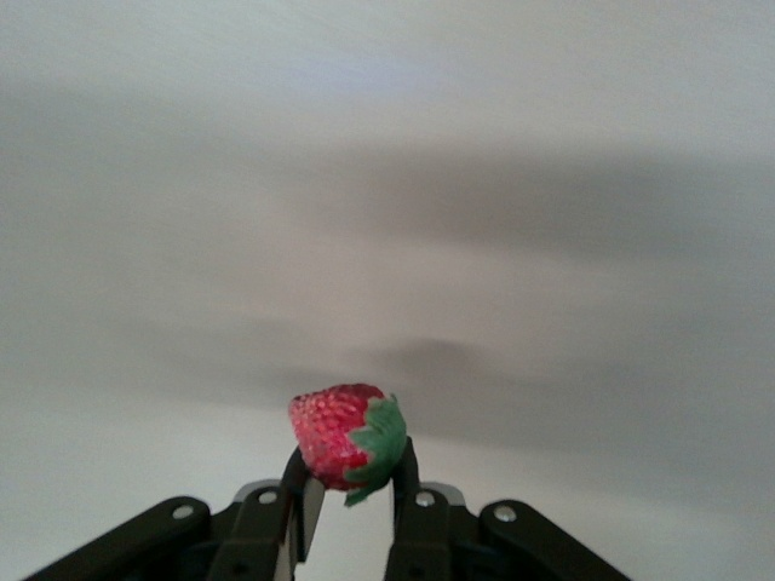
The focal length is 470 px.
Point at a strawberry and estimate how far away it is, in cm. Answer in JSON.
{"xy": [348, 426], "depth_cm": 13.0}
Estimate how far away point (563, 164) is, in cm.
16.1
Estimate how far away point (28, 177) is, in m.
0.18
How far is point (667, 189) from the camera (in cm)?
16.1
